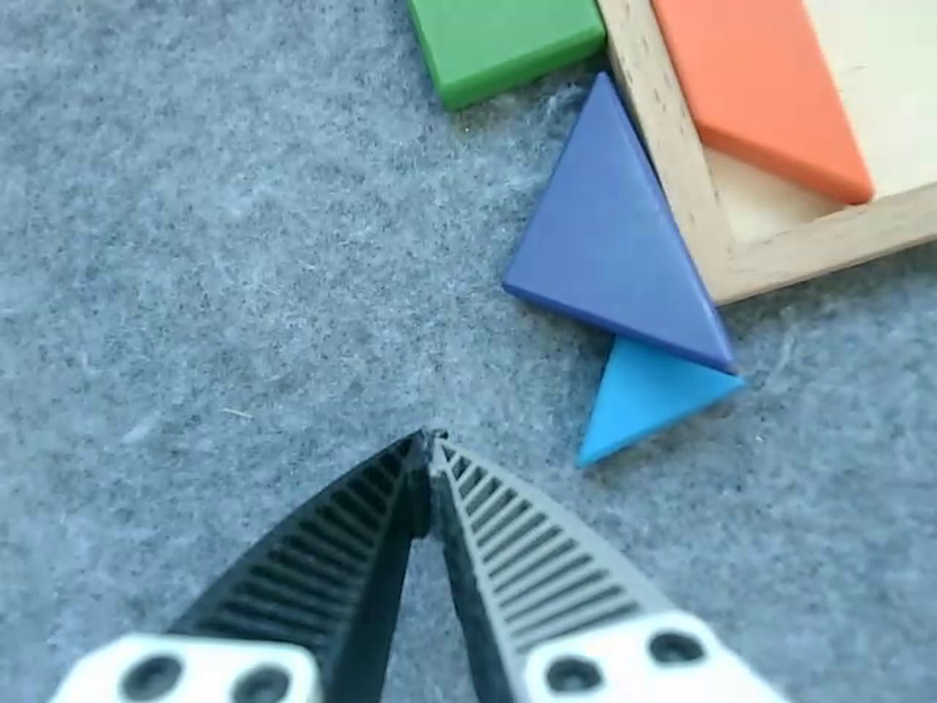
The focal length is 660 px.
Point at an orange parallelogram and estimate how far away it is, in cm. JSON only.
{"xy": [750, 65], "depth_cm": 12.4}
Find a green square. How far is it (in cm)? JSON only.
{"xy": [486, 47], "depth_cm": 13.3}
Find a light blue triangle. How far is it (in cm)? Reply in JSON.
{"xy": [652, 388], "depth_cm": 12.2}
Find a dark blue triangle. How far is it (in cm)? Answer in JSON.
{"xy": [603, 257], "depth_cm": 12.1}
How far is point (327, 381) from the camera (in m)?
0.142
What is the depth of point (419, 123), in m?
0.144
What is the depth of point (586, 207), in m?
0.124
